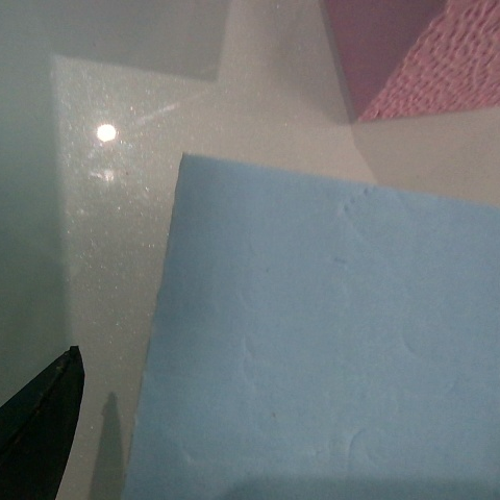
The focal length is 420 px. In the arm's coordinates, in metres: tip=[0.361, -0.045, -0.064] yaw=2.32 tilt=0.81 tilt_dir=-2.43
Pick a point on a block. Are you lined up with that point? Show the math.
Block: at (341, 343)
Spot straight below the gripper: (240, 343)
Offset right in the picture: about 0.010 m
Offset up in the picture: about -0.002 m
Picture right, in the arm's axes = (cos(yaw), sin(yaw)) = (cos(2.32), sin(2.32)) = (-0.681, 0.732)
Picture up, in the arm's axes = (-sin(yaw), cos(yaw)) = (-0.732, -0.681)
Move = offset right * picture right + offset up * picture up = 0.010 * (-0.681, 0.732) + (-0.002) * (-0.732, -0.681) = (-0.005, 0.009) m
Goal = tip + move = (0.361, -0.045) + (-0.005, 0.009) = (0.356, -0.036) m
Length of the move = sqrt((-0.005)^2 + 0.009^2) = 0.010 m
Lined up (within 0.02 m)? 0.010 < 0.02, so yes
